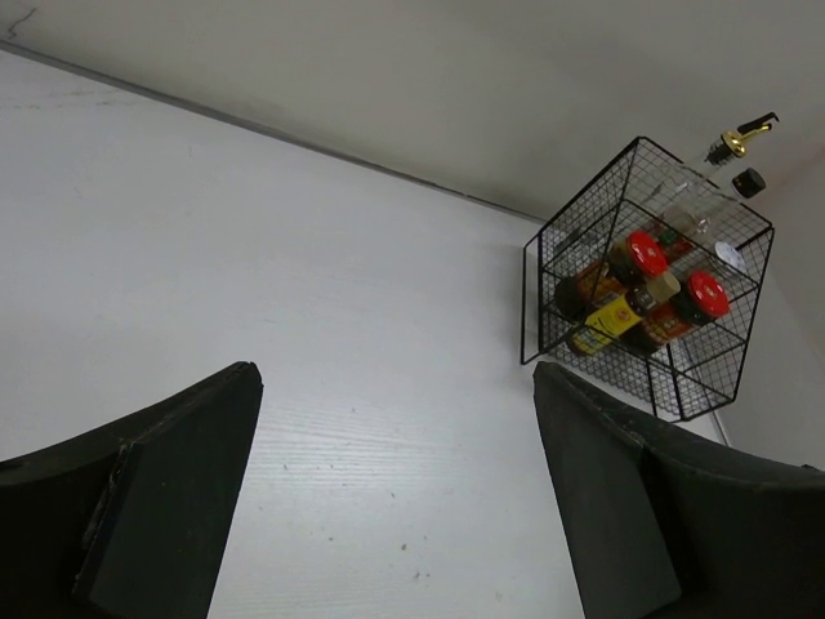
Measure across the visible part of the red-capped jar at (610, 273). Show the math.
Actual size ≈ 14.2 cm
Endpoints: (557, 304), (658, 247)
Apparent size = √((658 - 557)² + (304 - 247)²) = 116 px
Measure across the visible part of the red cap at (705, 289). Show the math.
Actual size ≈ 6.3 cm
Endpoints: (694, 272), (722, 315)
Apparent size = √((722 - 694)² + (315 - 272)²) = 51 px
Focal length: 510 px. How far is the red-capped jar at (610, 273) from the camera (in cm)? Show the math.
Depth = focal length · actual size / apparent size = 510 · 14.2 / 116 = 62.4 cm
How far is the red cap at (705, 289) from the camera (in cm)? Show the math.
Depth = focal length · actual size / apparent size = 510 · 6.3 / 51 = 63.0 cm
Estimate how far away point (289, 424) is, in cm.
46.4
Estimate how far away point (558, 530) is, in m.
0.549
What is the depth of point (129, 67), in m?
0.567
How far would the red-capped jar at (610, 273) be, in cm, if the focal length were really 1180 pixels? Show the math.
Depth = focal length · actual size / apparent size = 1180 · 14.2 / 116 = 144.4 cm
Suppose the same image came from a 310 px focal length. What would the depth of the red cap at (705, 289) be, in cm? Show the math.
Depth = focal length · actual size / apparent size = 310 · 6.3 / 51 = 38.3 cm
